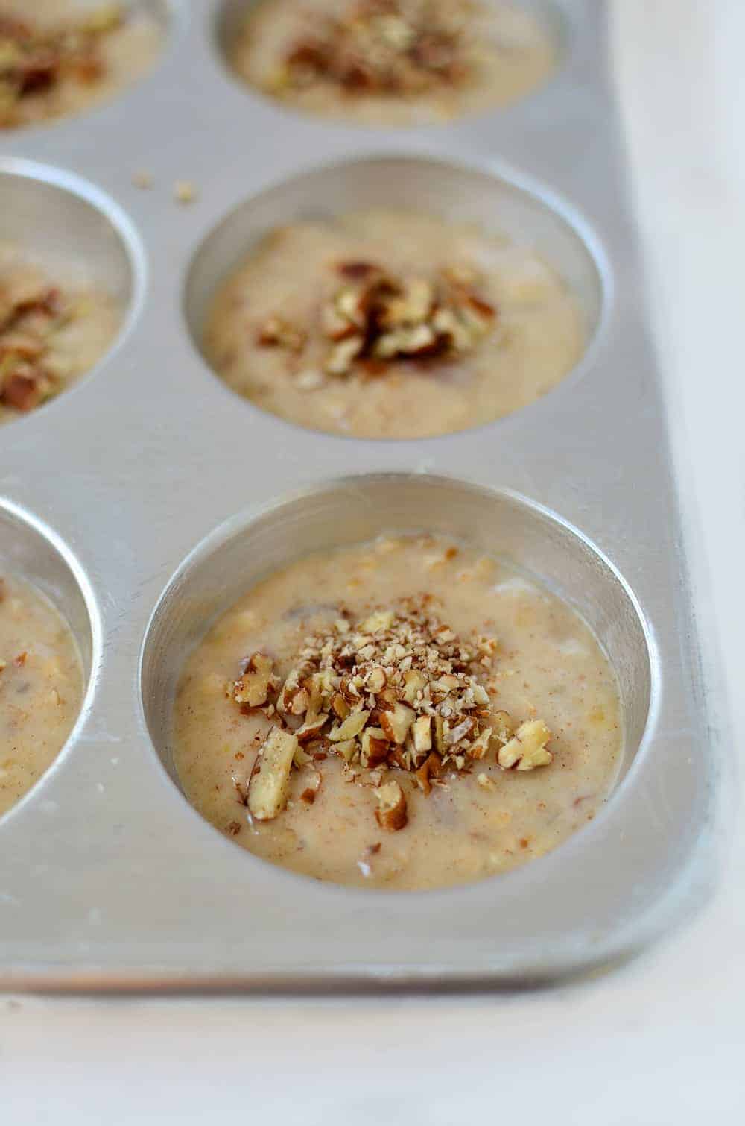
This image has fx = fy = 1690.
Side to side, the width of the raw muffin batter at <411, 725> is about 6 centimeters.
The width of the muffin cup cavity at <397, 514> is 7 centimeters.
Measured in 3D, the distance from the muffin cup cavity at <397, 514> to the raw muffin batter at <411, 725> is 4 centimeters.
The raw muffin batter at <411, 725> appears at a camera distance of 23 centimeters.
